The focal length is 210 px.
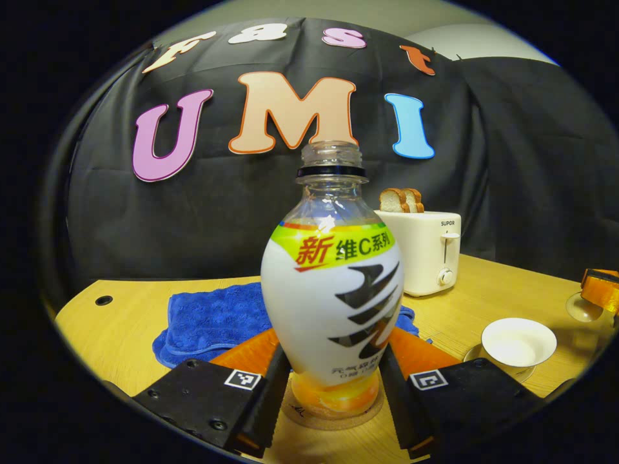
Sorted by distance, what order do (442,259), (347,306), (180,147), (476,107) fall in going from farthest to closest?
(476,107) > (180,147) > (442,259) > (347,306)

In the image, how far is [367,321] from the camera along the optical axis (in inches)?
2.91

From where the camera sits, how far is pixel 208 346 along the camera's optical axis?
185 mm

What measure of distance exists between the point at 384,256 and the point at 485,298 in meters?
0.362

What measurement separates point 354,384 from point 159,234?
59.8 centimetres

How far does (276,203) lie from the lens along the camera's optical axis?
539 millimetres

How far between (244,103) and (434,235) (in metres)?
0.600

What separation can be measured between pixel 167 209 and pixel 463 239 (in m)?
1.098

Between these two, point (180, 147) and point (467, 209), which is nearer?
point (180, 147)

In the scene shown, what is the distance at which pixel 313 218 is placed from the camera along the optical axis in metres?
0.084

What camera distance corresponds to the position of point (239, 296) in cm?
27.6

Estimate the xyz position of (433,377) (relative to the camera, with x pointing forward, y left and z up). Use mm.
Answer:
(53, -49, -69)

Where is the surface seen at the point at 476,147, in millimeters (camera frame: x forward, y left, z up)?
(666, -778, 473)

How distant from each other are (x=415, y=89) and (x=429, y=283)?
2.867ft

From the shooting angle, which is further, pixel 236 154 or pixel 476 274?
pixel 236 154

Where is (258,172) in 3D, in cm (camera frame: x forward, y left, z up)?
(51.1, 13.7, 17.6)

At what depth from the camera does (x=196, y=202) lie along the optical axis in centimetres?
48.8

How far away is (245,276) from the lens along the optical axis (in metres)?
0.554

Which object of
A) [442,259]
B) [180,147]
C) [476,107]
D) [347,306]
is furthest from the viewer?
[476,107]

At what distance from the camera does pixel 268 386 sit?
0.216 ft

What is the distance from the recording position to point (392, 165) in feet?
1.939

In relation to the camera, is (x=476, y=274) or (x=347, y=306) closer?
(x=347, y=306)

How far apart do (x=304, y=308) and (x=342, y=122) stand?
62.9cm
